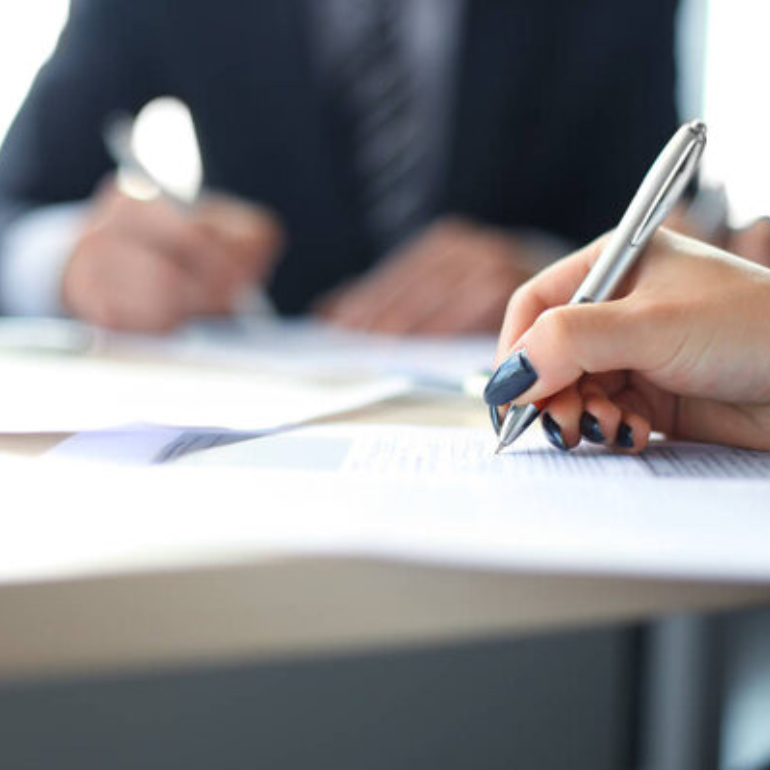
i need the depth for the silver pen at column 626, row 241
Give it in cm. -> 51.1
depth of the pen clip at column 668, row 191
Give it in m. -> 0.507
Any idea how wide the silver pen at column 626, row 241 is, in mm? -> 10
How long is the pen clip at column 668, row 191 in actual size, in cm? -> 4.2
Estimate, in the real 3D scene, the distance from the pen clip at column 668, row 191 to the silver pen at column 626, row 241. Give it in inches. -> 0.8
